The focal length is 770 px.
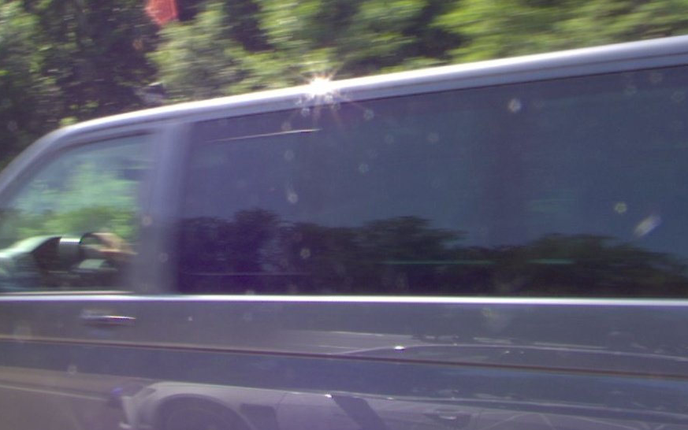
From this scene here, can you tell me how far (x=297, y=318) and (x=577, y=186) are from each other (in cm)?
84

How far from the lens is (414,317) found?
2196 mm

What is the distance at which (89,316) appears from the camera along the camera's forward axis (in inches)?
106

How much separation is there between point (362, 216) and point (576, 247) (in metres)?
0.58

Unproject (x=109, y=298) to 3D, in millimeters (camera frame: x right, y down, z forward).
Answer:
(-748, 257, 2391)

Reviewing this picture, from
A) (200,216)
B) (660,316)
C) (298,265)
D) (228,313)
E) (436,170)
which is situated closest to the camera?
(660,316)

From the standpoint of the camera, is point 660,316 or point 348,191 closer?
point 660,316

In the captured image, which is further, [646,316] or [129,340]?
[129,340]

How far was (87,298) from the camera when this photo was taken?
261 centimetres

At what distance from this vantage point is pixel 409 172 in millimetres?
2269

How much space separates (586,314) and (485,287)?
25cm

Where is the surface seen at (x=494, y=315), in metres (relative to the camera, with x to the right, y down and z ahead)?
(0.38, 0.25, 2.07)

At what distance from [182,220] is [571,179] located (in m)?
1.22

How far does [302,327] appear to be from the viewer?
2.30m

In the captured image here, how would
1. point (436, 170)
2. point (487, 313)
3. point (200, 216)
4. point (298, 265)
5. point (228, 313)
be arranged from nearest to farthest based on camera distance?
1. point (487, 313)
2. point (436, 170)
3. point (228, 313)
4. point (200, 216)
5. point (298, 265)

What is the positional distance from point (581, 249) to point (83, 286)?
5.45ft

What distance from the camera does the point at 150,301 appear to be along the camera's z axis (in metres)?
2.51

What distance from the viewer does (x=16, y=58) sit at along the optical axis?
128 feet

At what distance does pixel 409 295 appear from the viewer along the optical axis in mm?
2270

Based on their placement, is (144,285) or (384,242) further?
(144,285)

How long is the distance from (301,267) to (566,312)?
1.18 meters

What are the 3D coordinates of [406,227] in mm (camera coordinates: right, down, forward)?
(174, 37, 2321)

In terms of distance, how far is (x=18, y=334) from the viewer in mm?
2813
